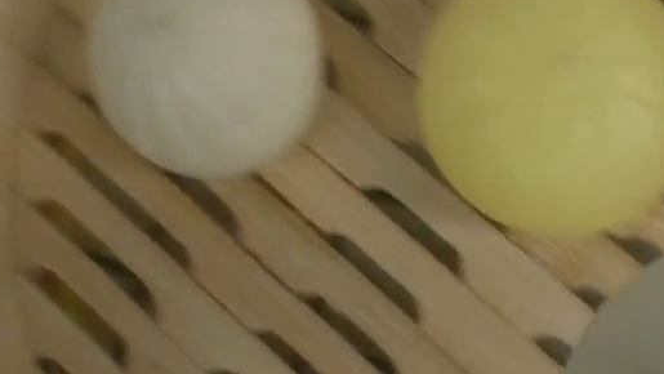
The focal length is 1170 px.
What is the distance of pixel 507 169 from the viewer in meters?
0.23

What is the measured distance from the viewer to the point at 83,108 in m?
0.29

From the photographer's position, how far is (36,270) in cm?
28.7

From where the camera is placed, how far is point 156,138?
258mm

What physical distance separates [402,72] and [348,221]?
36mm

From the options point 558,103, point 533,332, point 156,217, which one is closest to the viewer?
point 558,103

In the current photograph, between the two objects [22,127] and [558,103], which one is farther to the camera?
[22,127]

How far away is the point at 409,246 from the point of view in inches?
10.38

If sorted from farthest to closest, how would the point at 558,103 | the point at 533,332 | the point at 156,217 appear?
the point at 156,217 → the point at 533,332 → the point at 558,103

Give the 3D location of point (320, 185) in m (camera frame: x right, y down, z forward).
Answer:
(-0.003, 0.000, 0.270)

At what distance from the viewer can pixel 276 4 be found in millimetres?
252

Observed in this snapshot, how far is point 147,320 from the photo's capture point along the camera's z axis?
27.9cm

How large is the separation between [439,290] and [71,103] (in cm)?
10.3

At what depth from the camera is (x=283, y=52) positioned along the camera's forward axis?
25.2 centimetres

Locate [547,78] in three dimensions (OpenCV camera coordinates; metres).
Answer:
(0.042, -0.021, 0.230)

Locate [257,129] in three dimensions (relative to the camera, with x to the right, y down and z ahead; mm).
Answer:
(-16, -12, 253)

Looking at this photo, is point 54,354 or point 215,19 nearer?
point 215,19

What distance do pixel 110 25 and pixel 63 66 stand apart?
0.05m

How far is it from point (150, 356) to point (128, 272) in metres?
0.02

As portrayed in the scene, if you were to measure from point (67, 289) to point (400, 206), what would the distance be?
8.5cm

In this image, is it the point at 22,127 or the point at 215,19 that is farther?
the point at 22,127

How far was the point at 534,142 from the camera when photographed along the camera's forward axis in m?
0.23
